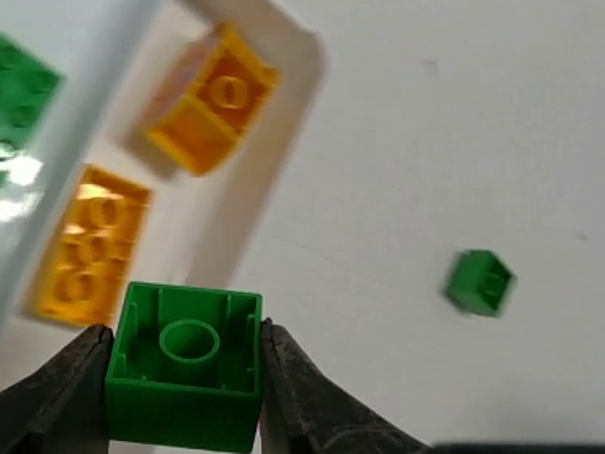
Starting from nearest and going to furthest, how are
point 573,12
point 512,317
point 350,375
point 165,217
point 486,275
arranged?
point 165,217 → point 350,375 → point 486,275 → point 512,317 → point 573,12

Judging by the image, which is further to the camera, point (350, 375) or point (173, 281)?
point (350, 375)

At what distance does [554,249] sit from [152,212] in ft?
1.085

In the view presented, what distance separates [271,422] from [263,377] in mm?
17

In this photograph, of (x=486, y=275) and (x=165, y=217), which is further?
(x=486, y=275)

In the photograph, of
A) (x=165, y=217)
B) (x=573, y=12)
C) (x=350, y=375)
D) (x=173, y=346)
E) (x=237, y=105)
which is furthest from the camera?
(x=573, y=12)

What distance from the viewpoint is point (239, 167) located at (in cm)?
31.4

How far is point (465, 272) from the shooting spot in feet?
1.372

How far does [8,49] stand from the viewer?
0.234 metres

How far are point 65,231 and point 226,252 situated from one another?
0.078 m

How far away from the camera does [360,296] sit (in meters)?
0.376

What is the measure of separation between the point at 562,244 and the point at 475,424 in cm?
15.5

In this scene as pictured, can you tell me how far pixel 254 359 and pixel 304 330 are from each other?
22.0 centimetres

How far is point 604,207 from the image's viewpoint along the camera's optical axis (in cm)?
54.2

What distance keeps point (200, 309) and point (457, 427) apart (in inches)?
13.12

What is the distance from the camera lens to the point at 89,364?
0.109 m

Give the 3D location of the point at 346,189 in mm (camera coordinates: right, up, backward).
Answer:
(24, 21, -368)

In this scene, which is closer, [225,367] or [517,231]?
[225,367]

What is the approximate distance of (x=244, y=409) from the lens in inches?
4.92

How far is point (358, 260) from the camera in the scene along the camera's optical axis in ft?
1.230

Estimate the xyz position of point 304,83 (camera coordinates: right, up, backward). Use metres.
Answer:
(0.000, 0.068, -0.309)

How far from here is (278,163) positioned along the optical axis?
0.292m

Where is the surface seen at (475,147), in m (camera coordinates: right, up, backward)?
(0.111, 0.051, -0.439)
